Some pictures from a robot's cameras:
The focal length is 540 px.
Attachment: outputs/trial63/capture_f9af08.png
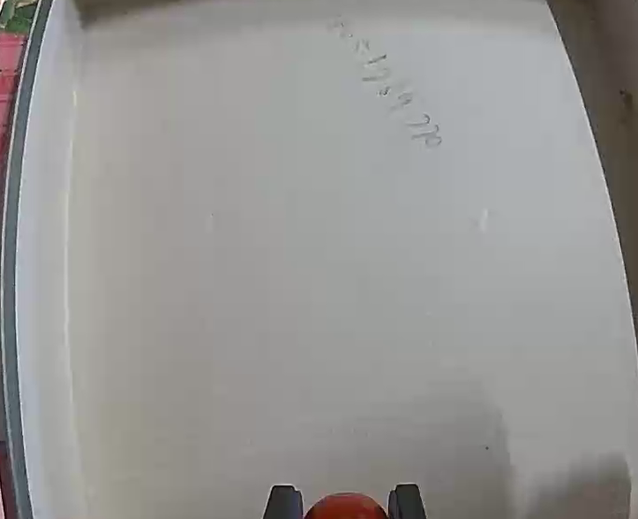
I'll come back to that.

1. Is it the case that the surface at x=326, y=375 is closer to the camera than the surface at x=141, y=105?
yes
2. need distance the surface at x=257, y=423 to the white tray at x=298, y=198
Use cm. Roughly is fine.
~7 cm
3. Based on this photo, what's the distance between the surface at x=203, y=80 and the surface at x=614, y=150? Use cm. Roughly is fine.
~15 cm
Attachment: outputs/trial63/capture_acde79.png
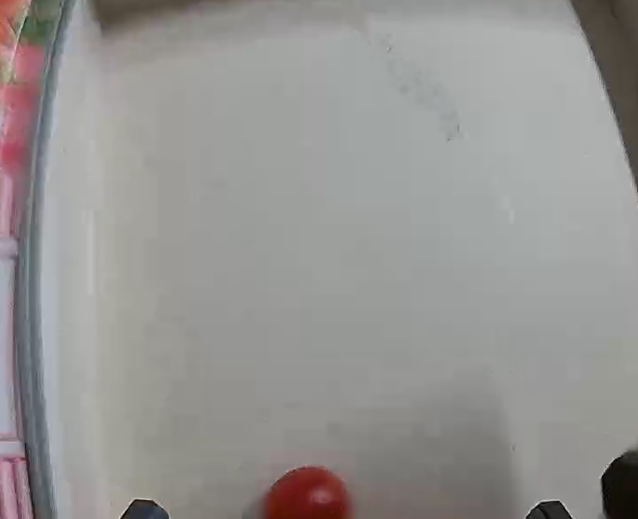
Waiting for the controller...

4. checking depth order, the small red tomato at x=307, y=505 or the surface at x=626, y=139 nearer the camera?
the small red tomato at x=307, y=505
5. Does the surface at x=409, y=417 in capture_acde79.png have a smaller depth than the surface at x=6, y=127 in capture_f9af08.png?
yes
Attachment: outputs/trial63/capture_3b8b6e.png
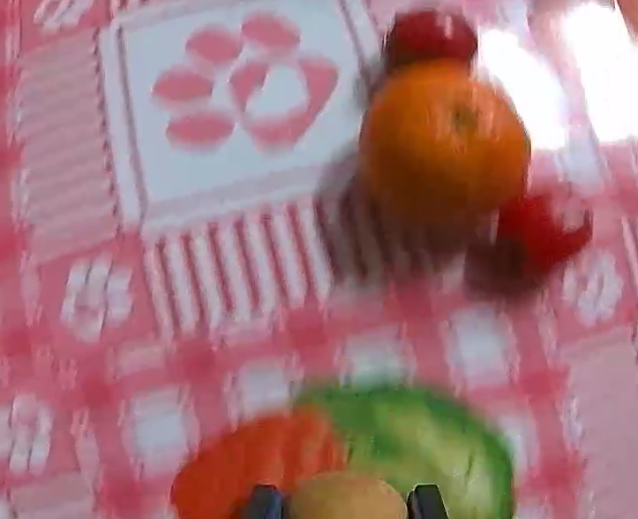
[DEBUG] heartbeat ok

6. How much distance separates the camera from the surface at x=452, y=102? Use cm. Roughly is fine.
~11 cm
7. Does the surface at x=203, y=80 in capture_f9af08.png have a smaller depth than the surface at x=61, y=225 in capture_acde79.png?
no
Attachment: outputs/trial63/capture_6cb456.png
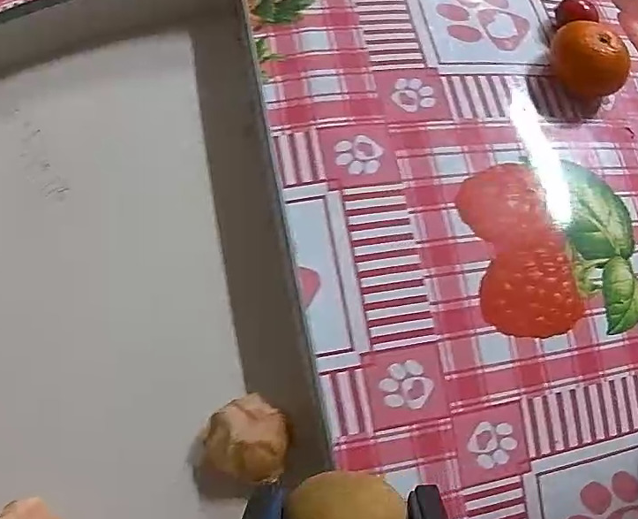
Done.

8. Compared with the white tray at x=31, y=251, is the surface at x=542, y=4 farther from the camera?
yes
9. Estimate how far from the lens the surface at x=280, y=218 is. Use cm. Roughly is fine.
~18 cm
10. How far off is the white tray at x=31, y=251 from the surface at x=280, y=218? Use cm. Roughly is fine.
~11 cm
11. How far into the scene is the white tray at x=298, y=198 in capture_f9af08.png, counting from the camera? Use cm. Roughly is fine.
~17 cm
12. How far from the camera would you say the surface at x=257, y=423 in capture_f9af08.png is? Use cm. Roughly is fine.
~15 cm
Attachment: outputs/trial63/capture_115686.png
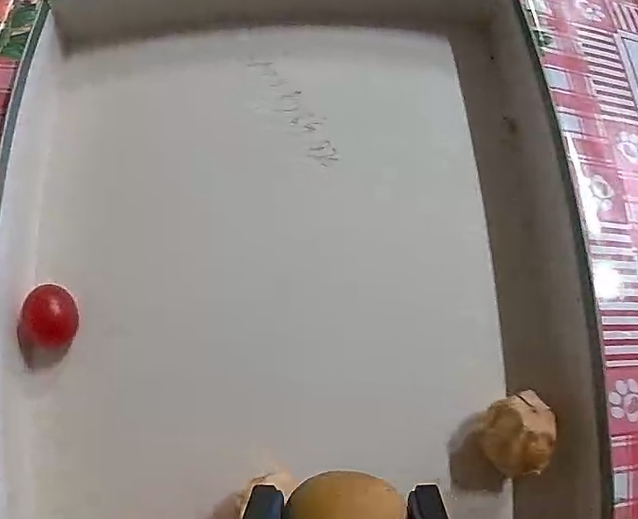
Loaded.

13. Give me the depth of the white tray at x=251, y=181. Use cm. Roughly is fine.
~21 cm
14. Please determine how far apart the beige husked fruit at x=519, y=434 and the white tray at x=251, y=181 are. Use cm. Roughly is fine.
~14 cm
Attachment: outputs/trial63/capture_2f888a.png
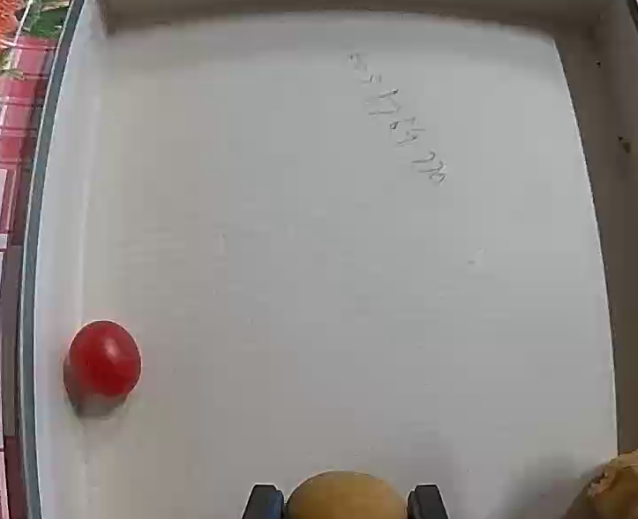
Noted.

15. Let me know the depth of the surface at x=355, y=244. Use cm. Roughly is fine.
~18 cm
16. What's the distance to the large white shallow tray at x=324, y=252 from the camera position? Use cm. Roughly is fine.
~18 cm
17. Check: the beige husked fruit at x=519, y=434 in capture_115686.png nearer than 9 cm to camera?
no
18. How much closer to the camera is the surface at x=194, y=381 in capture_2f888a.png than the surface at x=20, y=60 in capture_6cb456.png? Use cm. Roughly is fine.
6 cm
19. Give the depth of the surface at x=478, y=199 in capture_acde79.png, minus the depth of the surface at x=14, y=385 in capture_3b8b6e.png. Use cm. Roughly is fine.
4 cm
